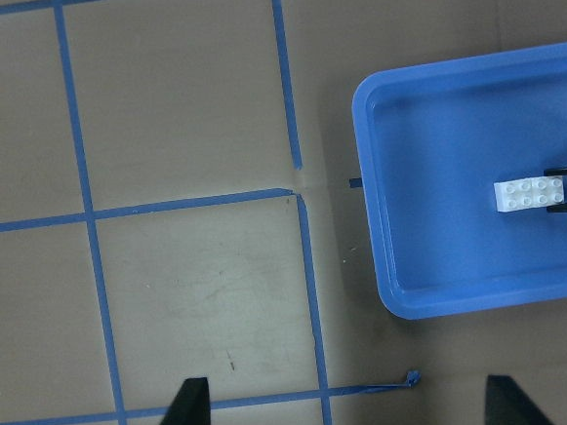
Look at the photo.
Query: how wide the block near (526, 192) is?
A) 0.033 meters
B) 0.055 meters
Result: A
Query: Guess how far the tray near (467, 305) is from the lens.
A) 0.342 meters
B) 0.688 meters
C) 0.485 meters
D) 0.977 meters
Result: C
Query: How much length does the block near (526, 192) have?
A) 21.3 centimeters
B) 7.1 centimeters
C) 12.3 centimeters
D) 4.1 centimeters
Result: B
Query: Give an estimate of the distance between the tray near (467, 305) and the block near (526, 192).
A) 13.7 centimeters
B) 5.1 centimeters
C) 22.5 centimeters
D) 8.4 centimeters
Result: A
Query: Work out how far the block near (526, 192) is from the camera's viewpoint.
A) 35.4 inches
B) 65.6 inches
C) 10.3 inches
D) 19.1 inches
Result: D
